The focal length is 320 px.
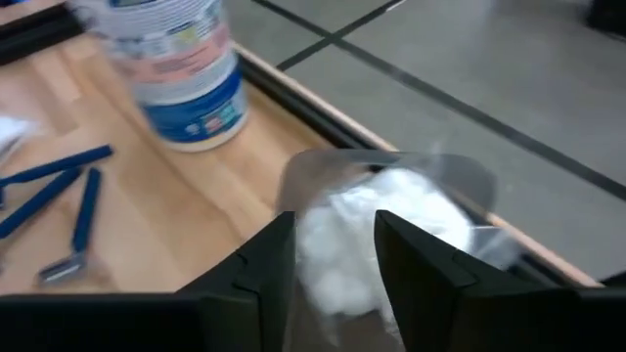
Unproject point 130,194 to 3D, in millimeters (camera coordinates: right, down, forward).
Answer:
(-176, 20, 309)

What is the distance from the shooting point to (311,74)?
175.5cm

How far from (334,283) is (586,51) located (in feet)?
7.531

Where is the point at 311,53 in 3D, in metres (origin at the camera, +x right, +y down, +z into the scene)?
(0.002, -0.708, 1.872)

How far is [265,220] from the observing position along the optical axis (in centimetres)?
28.6

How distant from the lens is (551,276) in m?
0.230

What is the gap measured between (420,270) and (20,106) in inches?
20.30

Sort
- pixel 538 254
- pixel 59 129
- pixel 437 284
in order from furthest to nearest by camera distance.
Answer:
pixel 59 129
pixel 538 254
pixel 437 284

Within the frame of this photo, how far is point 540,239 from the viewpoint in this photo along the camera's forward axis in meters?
1.157

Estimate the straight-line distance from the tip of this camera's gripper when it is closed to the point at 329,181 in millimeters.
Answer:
117

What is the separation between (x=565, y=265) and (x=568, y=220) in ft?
4.060

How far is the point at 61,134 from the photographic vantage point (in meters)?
0.361

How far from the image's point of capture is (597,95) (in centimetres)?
156.7

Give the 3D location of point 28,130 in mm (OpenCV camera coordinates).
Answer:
(-313, -48, 350)

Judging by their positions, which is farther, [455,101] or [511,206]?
[455,101]

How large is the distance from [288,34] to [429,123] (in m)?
1.067

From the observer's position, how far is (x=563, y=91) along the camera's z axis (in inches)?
62.86

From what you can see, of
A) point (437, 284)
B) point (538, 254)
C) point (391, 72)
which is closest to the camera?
point (437, 284)

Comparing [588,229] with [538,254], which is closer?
[538,254]

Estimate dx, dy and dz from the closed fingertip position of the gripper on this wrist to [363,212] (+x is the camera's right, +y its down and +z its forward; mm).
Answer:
(23, 7, 98)

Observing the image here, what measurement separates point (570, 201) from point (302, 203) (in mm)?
1450

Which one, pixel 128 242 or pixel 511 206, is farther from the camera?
pixel 511 206

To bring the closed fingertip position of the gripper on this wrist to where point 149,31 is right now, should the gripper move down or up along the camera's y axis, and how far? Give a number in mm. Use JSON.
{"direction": "up", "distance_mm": 120}

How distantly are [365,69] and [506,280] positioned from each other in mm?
1817

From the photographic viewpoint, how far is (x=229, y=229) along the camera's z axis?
0.925 ft

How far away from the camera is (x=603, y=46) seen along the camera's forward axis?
1781 millimetres

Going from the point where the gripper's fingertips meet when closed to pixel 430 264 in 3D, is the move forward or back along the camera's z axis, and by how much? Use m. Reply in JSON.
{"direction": "back", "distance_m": 0.040}
